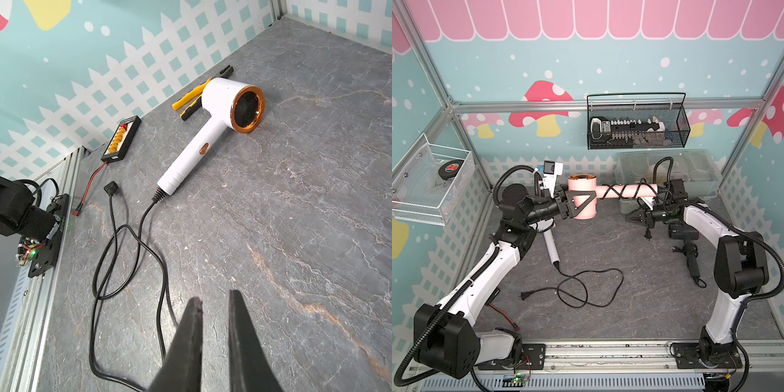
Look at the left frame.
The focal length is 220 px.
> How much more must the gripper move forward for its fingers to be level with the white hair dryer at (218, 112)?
35.1 cm
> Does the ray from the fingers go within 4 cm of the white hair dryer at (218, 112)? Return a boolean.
True
